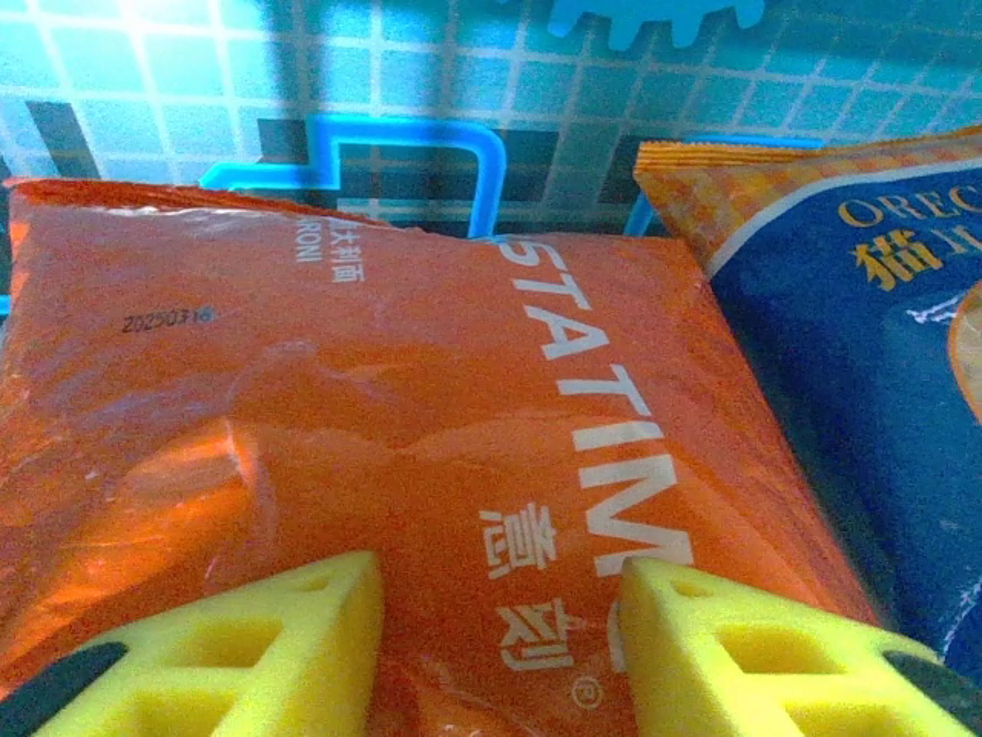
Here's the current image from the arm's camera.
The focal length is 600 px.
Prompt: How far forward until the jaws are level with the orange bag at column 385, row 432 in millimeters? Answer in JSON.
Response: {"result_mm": 19}

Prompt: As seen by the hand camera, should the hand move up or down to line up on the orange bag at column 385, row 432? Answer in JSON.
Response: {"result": "up"}

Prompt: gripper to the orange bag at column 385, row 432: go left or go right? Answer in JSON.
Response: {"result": "left"}

